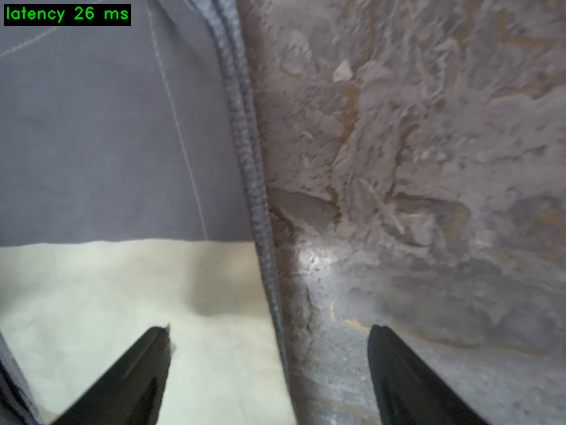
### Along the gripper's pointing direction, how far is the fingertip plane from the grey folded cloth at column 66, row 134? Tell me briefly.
Approximately 4.1 cm.

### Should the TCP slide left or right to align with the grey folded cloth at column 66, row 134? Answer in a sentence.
Pretty sure it's left.

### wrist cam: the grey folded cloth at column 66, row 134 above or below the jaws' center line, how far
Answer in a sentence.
It's 5.7 cm up.

